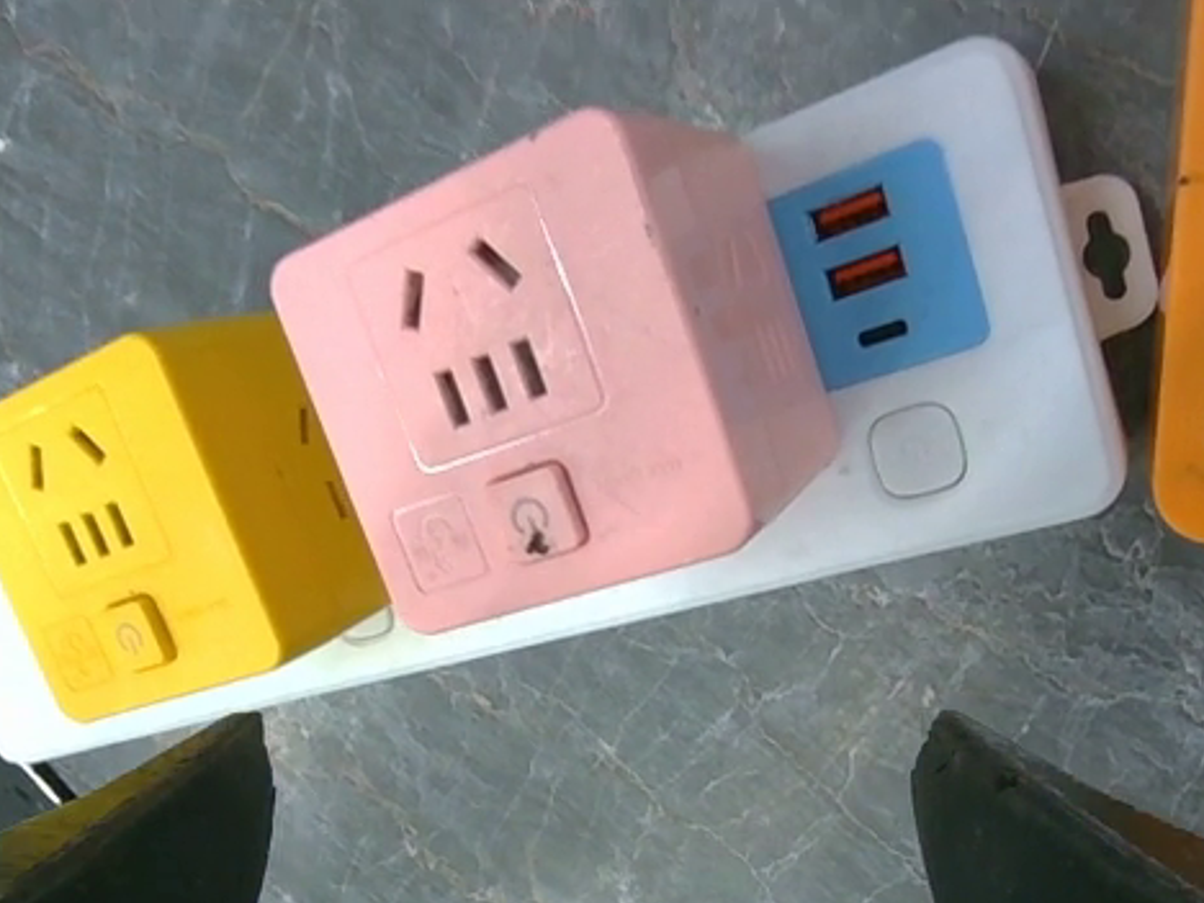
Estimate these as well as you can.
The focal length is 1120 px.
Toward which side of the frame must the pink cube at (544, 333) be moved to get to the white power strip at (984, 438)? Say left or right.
right
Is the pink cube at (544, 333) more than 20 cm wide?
no
